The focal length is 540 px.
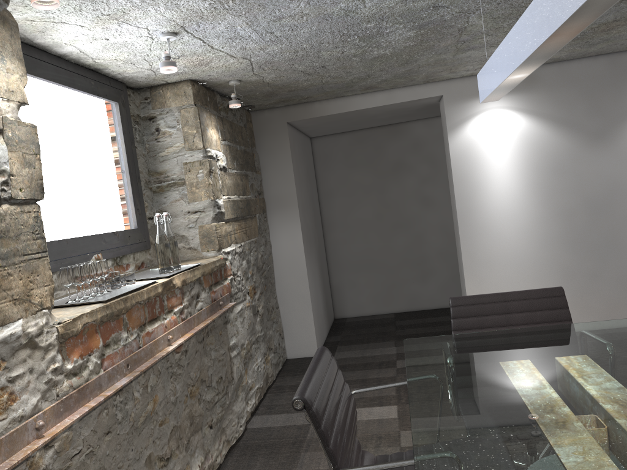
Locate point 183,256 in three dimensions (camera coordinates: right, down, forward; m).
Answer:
(-0.80, 0.13, 3.34)

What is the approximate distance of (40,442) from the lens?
1.46 metres

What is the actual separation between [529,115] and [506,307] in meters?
2.51

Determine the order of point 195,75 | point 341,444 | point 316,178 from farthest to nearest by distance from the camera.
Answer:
point 316,178
point 195,75
point 341,444

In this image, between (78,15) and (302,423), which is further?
(302,423)

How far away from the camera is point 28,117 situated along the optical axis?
228 cm

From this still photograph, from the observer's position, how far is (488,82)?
1935mm

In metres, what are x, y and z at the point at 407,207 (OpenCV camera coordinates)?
(1.01, -0.30, 5.82)

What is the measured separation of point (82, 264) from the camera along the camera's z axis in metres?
2.10

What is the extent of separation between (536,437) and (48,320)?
4.57ft

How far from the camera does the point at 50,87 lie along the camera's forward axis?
246 centimetres

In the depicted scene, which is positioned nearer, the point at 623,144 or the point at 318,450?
the point at 318,450

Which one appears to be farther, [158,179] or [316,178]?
[316,178]

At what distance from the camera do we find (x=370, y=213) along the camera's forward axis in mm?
5877

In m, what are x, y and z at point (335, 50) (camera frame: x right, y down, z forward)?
(0.13, -1.04, 3.05)

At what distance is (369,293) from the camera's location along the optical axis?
595 centimetres

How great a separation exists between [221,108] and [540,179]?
2.53m

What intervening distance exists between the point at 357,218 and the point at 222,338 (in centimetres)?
301

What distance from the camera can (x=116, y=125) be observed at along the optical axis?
303cm

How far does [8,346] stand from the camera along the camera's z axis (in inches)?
57.4

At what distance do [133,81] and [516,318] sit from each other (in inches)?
95.0

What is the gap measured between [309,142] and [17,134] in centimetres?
434

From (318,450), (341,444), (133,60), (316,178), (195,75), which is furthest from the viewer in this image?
(316,178)
